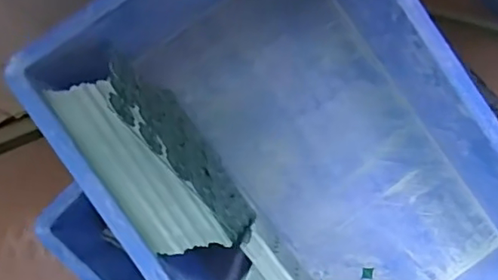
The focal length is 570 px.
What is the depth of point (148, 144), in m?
0.525
